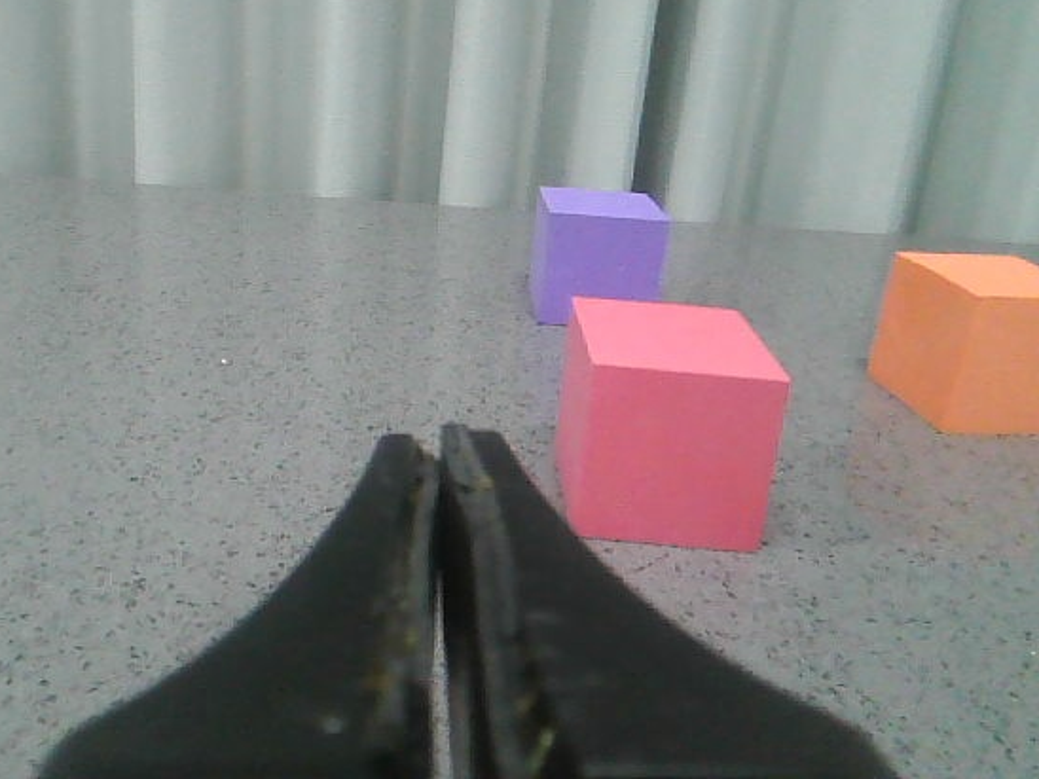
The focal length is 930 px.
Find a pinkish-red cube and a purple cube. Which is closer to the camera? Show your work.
Pinkish-red cube: pixel (666, 419), depth ≈ 28.5 cm
Purple cube: pixel (596, 254), depth ≈ 47.0 cm
Compare the depths: 28.5 < 47.0
Answer: pinkish-red cube
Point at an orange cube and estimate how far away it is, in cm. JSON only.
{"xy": [966, 342], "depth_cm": 38.3}
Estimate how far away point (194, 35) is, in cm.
67.7
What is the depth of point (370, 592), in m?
0.080
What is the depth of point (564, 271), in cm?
47.4
